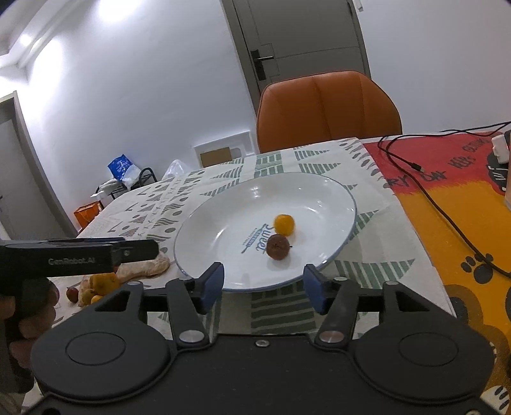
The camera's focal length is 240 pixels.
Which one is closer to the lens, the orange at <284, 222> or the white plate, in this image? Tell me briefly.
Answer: Should be the orange.
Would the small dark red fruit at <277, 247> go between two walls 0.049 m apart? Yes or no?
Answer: yes
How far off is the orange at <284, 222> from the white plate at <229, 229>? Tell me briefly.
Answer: Around 0.089 m, point to point.
